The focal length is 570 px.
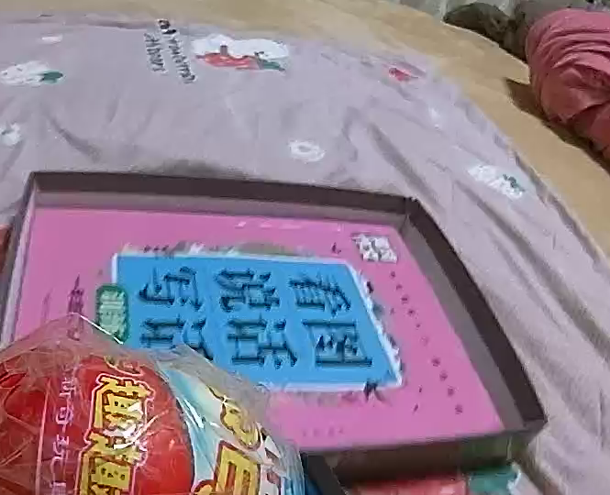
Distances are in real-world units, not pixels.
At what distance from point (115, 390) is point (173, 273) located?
0.934ft

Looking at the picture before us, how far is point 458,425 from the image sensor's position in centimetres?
31.7

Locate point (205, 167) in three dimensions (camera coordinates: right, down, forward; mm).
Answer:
(-79, -65, 450)

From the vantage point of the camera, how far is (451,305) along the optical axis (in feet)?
1.314

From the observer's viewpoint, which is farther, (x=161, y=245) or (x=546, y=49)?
(x=546, y=49)

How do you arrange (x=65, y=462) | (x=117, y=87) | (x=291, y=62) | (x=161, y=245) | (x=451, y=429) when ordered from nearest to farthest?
(x=65, y=462)
(x=451, y=429)
(x=161, y=245)
(x=117, y=87)
(x=291, y=62)

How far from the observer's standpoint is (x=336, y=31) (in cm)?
104.9

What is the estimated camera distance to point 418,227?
18.03 inches

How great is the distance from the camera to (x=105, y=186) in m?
0.387

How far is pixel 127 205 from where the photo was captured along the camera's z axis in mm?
396

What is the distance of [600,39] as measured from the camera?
0.835m

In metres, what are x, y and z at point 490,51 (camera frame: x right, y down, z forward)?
(0.513, -0.515, 1.392)

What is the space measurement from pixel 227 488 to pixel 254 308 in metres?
0.274

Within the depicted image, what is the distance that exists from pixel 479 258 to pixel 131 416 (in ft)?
1.428

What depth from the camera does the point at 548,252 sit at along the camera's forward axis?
1.715 feet

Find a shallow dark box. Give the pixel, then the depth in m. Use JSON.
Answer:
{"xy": [463, 277], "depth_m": 0.403}

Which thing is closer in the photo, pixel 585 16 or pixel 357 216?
pixel 357 216

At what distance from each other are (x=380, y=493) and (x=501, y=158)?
1.699ft
